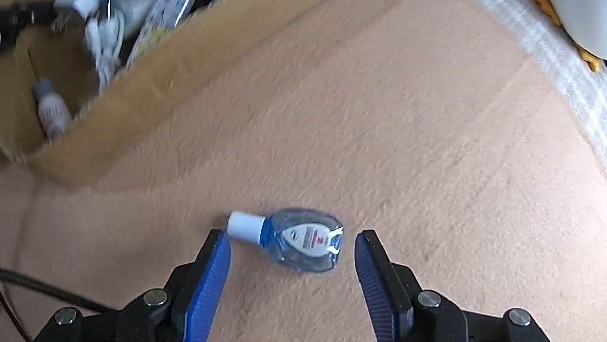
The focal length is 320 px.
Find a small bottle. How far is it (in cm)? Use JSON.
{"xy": [290, 243], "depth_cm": 14.3}
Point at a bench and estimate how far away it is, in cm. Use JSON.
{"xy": [392, 118], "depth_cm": 17.8}
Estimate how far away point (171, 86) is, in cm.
14.9
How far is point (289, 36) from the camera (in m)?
0.192
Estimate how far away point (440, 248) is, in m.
0.159
